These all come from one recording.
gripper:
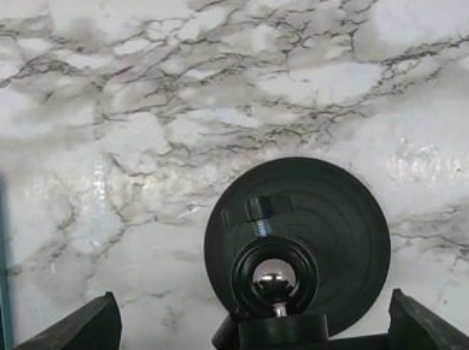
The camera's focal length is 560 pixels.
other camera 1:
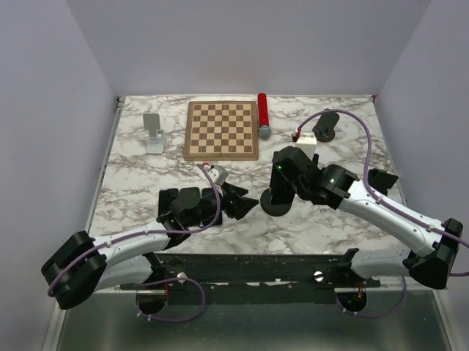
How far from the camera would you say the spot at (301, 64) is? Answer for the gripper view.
35.2 centimetres.
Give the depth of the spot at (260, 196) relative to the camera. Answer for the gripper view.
33.5 centimetres.
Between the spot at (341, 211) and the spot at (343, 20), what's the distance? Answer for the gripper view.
11.9 centimetres.
